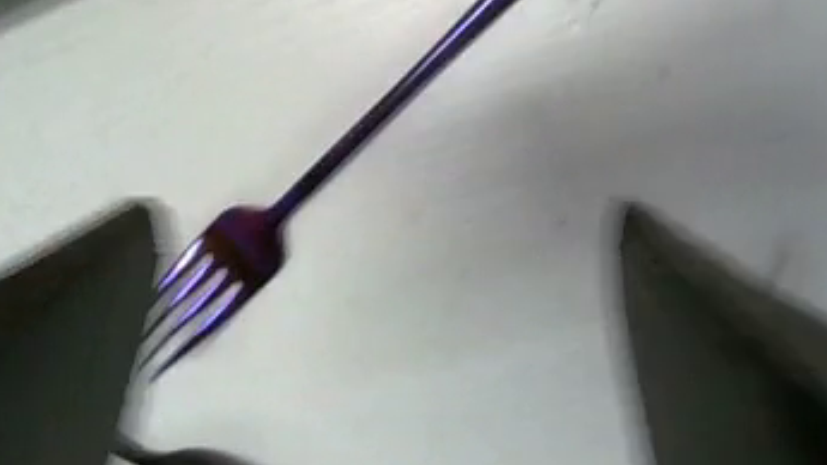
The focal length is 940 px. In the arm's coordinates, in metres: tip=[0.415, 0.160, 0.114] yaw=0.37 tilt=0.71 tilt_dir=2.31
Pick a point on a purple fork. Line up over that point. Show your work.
Purple fork: at (449, 39)
Spot straight below the gripper: (517, 99)
Error right in the image: about -0.019 m
Error up in the image: about 0.015 m
Image right, in the arm's axes = (cos(yaw), sin(yaw)) = (cos(0.37), sin(0.37)) = (0.932, 0.362)
Image up, in the arm's axes = (-sin(yaw), cos(yaw)) = (-0.362, 0.932)
Move = error right * image right + error up * image up = -0.019 * (0.932, 0.362) + 0.015 * (-0.362, 0.932) = (-0.023, 0.007) m
New position = tip + move = (0.415, 0.160) + (-0.023, 0.007) = (0.392, 0.167) m
Distance to move = sqrt((-0.023)^2 + 0.007^2) = 0.024 m
Lined up to begin with (within 0.02 m)? 0.024 >= 0.02, so no
